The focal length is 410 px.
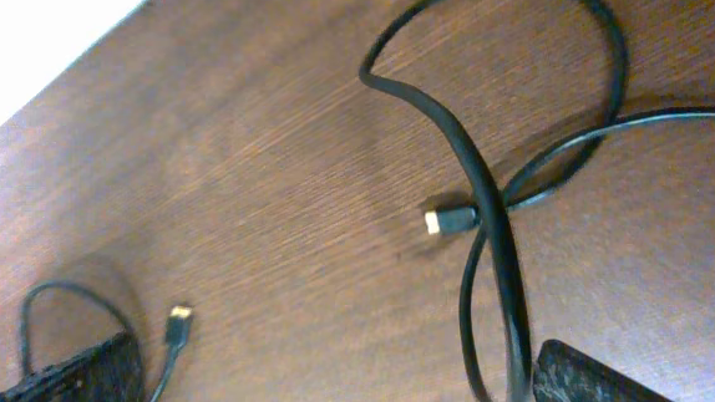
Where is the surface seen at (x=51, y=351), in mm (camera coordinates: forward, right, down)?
(330, -262, 129)

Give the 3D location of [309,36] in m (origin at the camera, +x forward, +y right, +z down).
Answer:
(0.258, -0.031, -0.104)

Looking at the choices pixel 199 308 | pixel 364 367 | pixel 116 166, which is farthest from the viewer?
pixel 116 166

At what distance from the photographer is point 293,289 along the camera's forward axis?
26.0 cm

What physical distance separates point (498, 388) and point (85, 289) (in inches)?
12.44

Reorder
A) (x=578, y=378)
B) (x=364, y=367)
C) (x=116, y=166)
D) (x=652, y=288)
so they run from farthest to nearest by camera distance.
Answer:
(x=116, y=166) > (x=364, y=367) > (x=652, y=288) > (x=578, y=378)

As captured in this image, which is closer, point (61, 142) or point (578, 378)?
point (578, 378)

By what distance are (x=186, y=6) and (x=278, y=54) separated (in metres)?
0.086

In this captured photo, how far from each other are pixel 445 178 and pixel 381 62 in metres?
0.079

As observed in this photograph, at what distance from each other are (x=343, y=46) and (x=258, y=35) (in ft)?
0.203

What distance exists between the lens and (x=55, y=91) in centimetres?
32.8

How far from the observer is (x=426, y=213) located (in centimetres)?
23.5

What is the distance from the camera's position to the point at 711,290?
0.194 meters

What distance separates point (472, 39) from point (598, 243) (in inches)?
5.01

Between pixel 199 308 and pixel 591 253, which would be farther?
pixel 199 308

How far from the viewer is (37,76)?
32.1cm

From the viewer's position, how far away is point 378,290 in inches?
9.57

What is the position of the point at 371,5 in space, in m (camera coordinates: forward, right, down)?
(0.245, 0.008, -0.117)

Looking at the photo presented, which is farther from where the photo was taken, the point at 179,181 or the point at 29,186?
the point at 29,186

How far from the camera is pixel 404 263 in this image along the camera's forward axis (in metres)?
0.238

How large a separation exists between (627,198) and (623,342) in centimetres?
7.2

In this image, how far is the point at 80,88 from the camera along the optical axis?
319mm

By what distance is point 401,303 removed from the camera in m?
0.239
